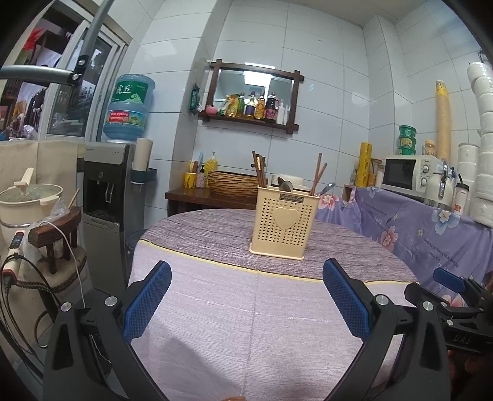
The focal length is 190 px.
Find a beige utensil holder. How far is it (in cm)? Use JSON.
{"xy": [285, 216], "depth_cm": 40.8}
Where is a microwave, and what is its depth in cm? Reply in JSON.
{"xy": [406, 174], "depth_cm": 83.3}
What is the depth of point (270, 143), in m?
1.41
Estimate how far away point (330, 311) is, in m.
0.25
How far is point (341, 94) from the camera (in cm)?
131.0
